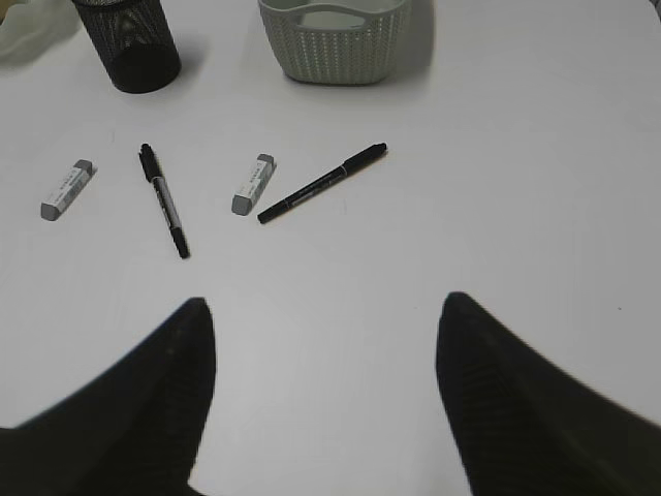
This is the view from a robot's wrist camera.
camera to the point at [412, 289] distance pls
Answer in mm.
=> 386 mm
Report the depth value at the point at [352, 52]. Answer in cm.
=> 48.3 cm
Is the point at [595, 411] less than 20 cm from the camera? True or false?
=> True
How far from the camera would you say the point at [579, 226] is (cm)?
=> 41.1 cm
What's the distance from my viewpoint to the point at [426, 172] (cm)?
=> 45.4 cm
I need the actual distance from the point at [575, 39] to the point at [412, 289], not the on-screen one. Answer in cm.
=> 35.9 cm
